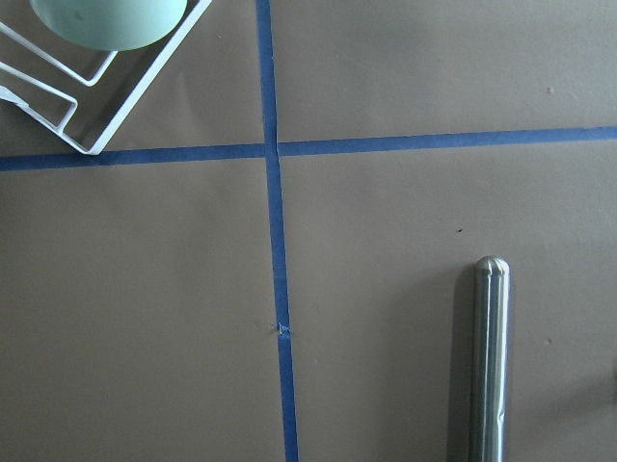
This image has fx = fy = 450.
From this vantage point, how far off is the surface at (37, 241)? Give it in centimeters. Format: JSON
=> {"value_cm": 31.6}
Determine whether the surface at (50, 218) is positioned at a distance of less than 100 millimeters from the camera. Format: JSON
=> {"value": false}
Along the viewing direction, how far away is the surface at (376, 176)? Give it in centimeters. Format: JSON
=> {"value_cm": 32.7}
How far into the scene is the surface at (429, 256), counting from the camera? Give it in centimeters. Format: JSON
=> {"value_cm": 33.6}
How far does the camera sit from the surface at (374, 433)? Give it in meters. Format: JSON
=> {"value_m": 0.348}
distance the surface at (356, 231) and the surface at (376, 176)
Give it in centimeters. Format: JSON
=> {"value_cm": 4.3}
